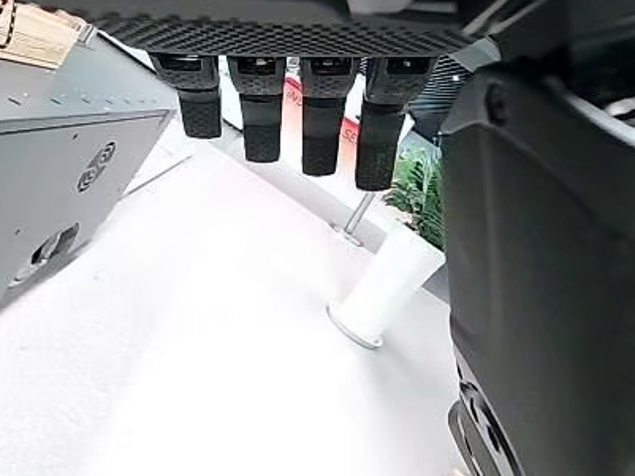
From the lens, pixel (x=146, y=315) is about 1.050 m away.
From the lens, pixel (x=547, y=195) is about 0.070 m away.
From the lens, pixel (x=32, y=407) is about 0.682 m away.
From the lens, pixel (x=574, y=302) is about 0.070 m away.
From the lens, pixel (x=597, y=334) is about 0.069 m away.
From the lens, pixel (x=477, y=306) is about 0.093 m away.
